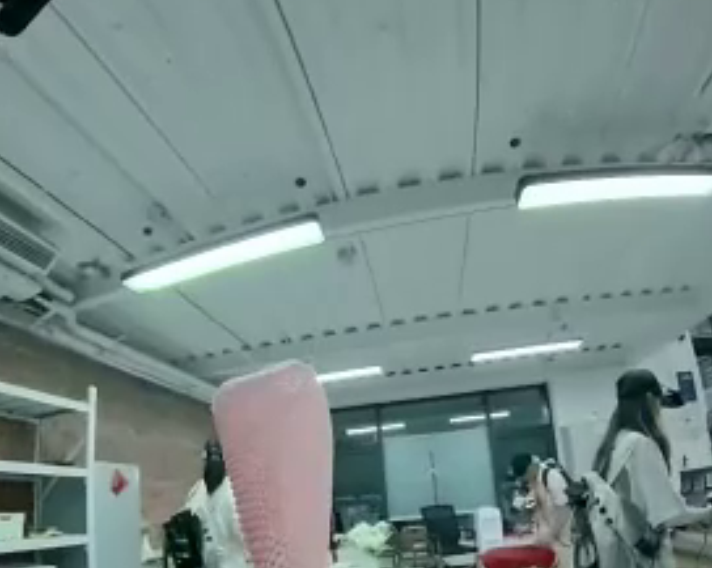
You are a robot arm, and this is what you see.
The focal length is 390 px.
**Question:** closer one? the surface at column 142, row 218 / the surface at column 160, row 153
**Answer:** The surface at column 160, row 153

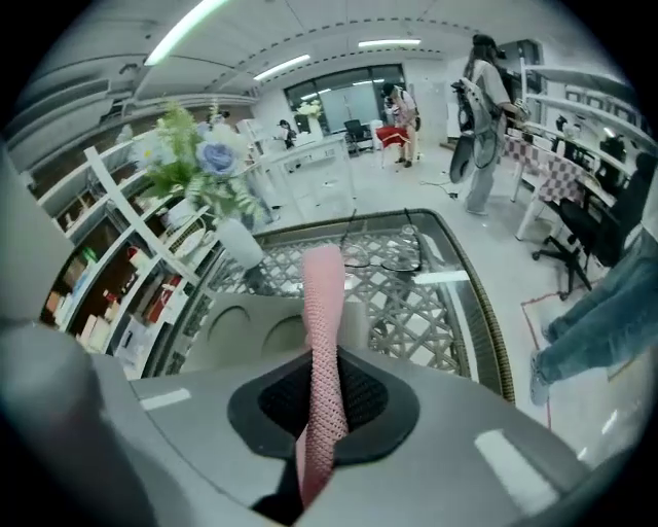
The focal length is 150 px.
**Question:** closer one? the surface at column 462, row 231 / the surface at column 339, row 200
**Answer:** The surface at column 462, row 231

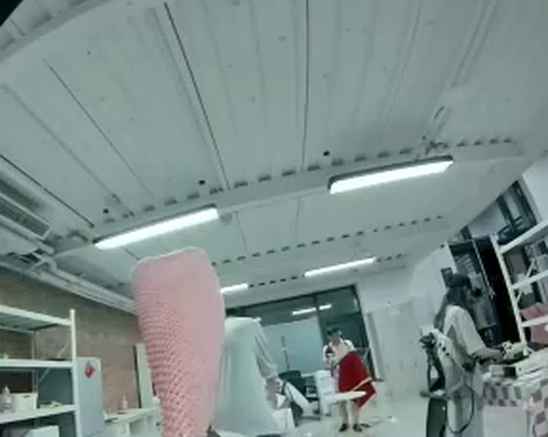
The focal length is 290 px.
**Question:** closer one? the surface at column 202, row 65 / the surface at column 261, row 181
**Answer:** The surface at column 202, row 65

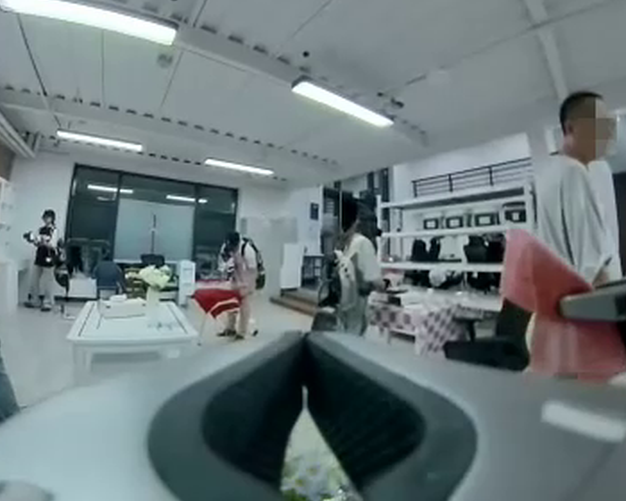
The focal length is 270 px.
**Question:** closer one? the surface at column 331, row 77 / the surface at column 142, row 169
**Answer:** The surface at column 331, row 77

